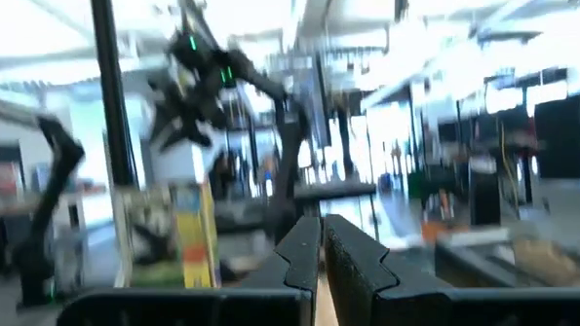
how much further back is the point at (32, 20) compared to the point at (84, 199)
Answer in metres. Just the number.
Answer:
0.75
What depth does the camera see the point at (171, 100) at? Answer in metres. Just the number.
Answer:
0.56
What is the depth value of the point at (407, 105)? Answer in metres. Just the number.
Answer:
4.82
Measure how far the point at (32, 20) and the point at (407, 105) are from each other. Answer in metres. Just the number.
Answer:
4.91
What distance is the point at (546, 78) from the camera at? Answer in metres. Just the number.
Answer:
3.79
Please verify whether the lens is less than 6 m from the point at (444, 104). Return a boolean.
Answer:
True
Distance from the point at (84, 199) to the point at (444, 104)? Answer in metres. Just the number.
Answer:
4.57
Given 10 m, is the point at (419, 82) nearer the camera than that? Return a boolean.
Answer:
True
